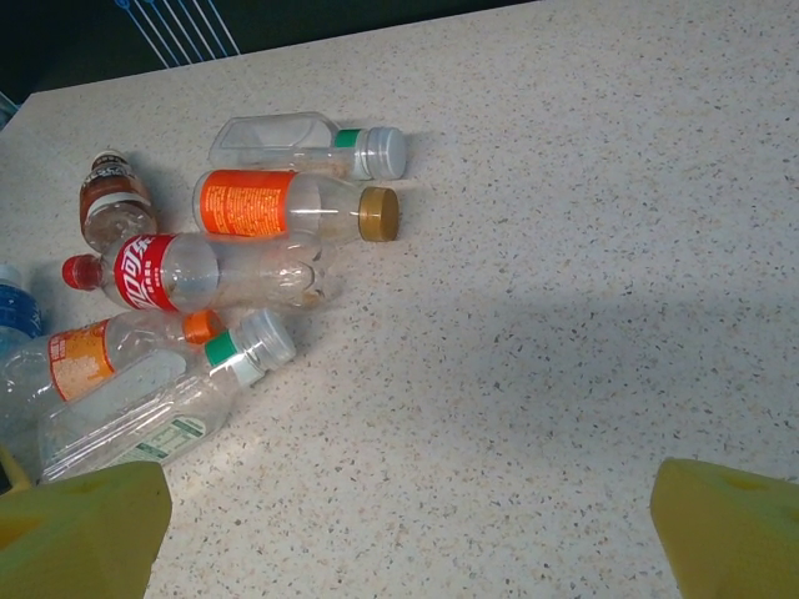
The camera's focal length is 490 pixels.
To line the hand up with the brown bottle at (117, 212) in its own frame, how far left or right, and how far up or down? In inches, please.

left by 9.5 in, down by 1.5 in

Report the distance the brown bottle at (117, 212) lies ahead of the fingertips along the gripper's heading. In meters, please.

roughly 0.330 m

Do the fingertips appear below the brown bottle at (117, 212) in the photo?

yes

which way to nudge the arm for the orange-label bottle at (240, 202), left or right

left

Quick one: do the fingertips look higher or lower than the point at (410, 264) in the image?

lower

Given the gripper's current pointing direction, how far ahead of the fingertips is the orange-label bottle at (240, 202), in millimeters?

roughly 292 mm

